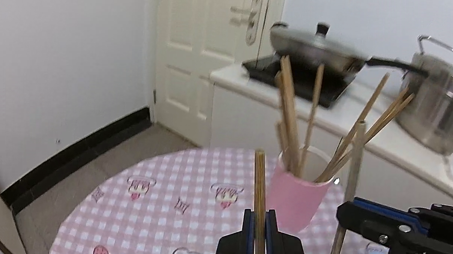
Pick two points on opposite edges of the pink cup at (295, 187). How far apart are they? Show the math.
Actual size ≈ 7.5 cm
Edge pixels: (272, 175), (321, 201)
Size in the image = √((321 − 272)² + (201 − 175)²) = 55 px
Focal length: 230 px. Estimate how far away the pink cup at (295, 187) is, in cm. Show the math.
Depth = focal length × actual size / size in the image = 230 × 7.5 / 55 = 31.4 cm
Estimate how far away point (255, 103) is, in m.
0.582
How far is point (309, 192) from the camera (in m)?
0.283
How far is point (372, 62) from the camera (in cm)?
51.3
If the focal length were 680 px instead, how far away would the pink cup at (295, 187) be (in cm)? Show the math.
Depth = focal length × actual size / size in the image = 680 × 7.5 / 55 = 92.7 cm
